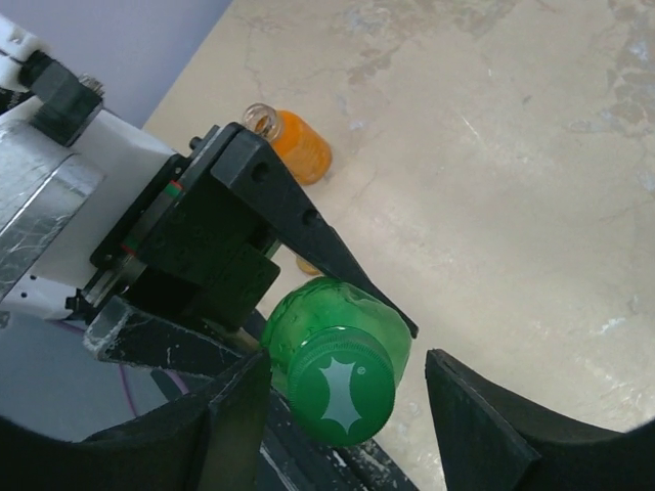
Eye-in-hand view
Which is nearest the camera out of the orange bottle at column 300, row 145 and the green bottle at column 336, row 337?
The green bottle
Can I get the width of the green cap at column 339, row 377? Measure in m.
~0.029m
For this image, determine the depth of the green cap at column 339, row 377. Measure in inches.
~4.6in
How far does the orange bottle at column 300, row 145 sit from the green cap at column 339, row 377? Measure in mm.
~391mm
